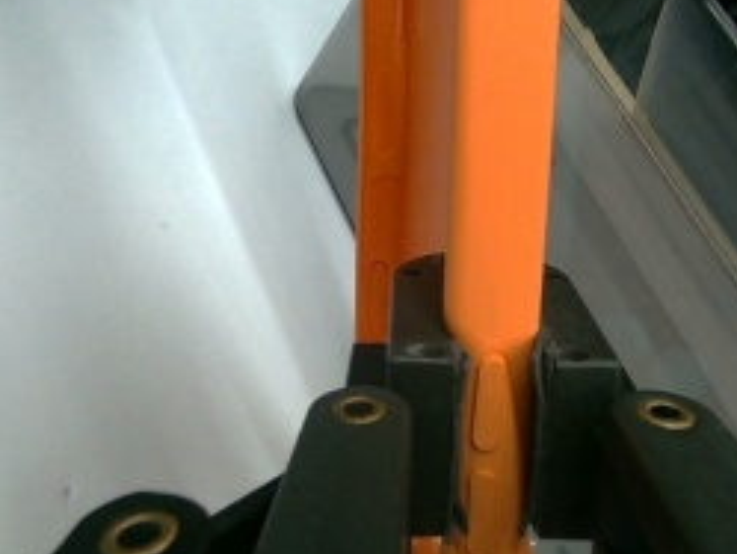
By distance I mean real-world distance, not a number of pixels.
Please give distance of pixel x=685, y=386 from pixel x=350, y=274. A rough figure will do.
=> 17 cm.
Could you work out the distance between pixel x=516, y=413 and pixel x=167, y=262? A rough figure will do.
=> 12 cm.
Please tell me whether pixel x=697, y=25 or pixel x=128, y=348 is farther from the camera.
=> Pixel x=697, y=25.
